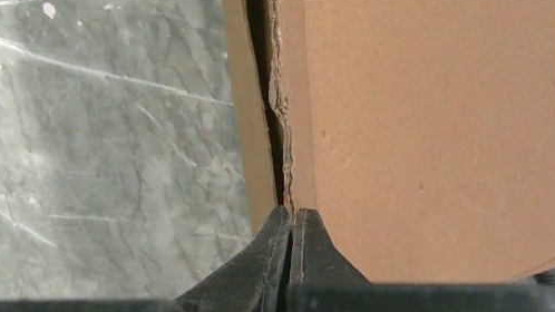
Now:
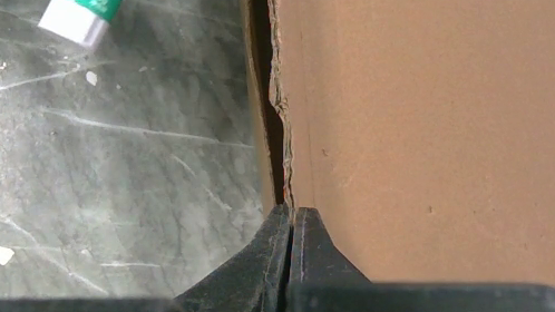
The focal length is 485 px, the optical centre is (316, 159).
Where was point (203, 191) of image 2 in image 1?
[168, 144]
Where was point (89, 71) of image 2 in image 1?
[47, 3]
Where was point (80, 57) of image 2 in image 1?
out of view
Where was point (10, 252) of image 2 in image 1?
out of view
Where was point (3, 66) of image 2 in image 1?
out of view
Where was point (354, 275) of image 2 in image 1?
on the gripper
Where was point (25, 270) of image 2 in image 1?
out of view
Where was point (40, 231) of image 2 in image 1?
out of view
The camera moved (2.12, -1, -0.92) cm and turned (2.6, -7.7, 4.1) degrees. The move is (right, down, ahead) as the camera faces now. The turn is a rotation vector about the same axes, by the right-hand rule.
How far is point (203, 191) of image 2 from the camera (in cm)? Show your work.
In image 1: (168, 144)
Lens distortion: small
Corrected for the turn = (168, 144) rotated by (-2.6, 7.7, -4.1) degrees = (237, 174)
Shift in x = 237 − 203 = 34 px
Pixels from centre = 237 − 316 = -79 px
Depth = (focal length × move right − pixels from centre × move ahead) / shift = (485 × 2.12 − (-79) × (-0.92)) / 34 = (1028.2 − 72.68) / 34 = 955.52 / 34 = 28.1 cm
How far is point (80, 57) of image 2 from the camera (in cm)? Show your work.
In image 1: out of view, so can't triangulate
Depth ≈ 27.8 cm
